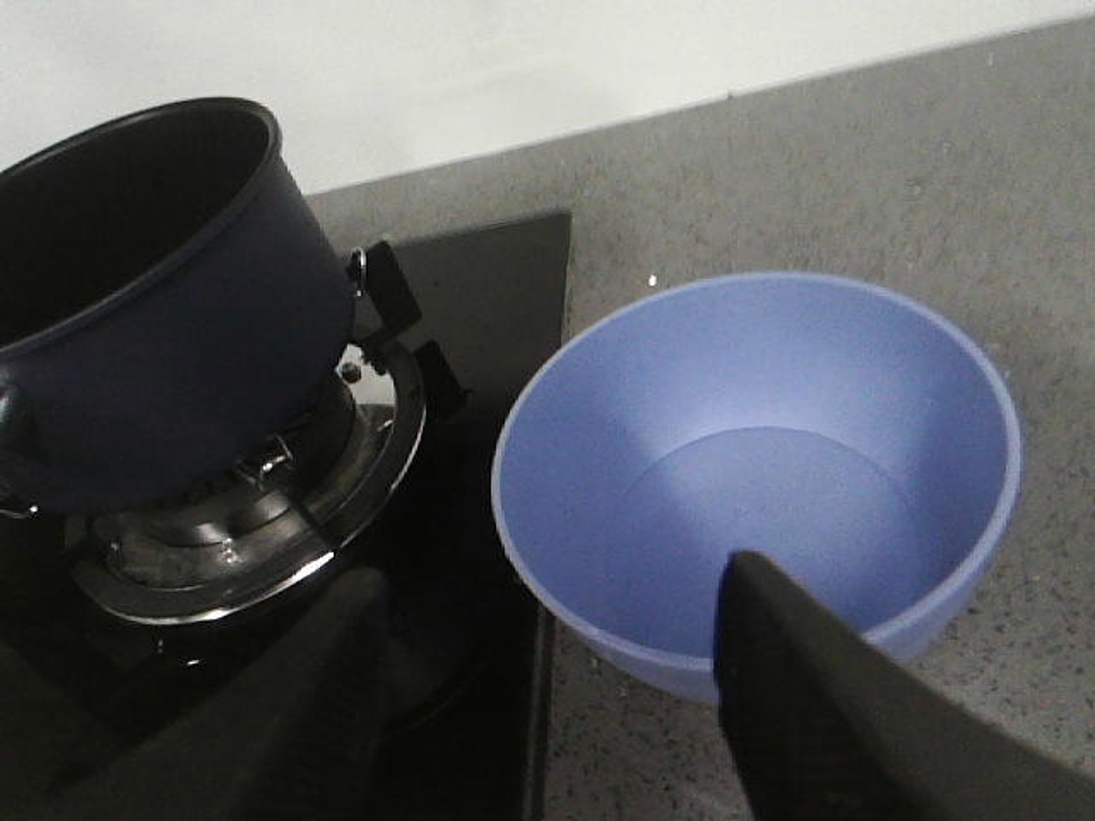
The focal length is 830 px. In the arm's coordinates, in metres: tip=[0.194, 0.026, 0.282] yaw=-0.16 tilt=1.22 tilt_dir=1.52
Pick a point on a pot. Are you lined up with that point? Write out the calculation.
Pot: pixel (177, 298)
Where the gripper would land if lowered vertically: below the picture
Gap right in the picture: about -0.126 m
Gap up in the picture: about 0.156 m
Picture right, in the arm's axes = (cos(yaw), sin(yaw)) = (cos(-0.16), sin(-0.16)) = (0.987, -0.159)
Picture up, in the arm's axes = (-sin(yaw), cos(yaw)) = (0.159, 0.987)
Move = gap right * picture right + gap up * picture up = -0.126 * (0.987, -0.159) + 0.156 * (0.159, 0.987) = (-0.100, 0.174) m
Target = tip + move = (0.194, 0.026) + (-0.100, 0.174) = (0.094, 0.200) m
Distance to move = sqrt((-0.100)^2 + 0.174^2) = 0.201 m
Lined up (within 0.02 m)? 0.201 >= 0.02, so no
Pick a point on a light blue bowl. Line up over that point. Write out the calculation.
Light blue bowl: pixel (808, 419)
Where the gripper would land if lowered vertically: below the picture
Gap right in the picture: about 0.059 m
Gap up in the picture: about 0.157 m
Picture right, in the arm's axes = (cos(yaw), sin(yaw)) = (cos(-0.16), sin(-0.16)) = (0.987, -0.159)
Picture up, in the arm's axes = (-sin(yaw), cos(yaw)) = (0.159, 0.987)
Move = gap right * picture right + gap up * picture up = 0.059 * (0.987, -0.159) + 0.157 * (0.159, 0.987) = (0.083, 0.146) m
Target = tip + move = (0.194, 0.026) + (0.083, 0.146) = (0.277, 0.172) m
Distance to move = sqrt(0.083^2 + 0.146^2) = 0.168 m
Lined up already (within 0.02 m)? 0.168 >= 0.02, so no
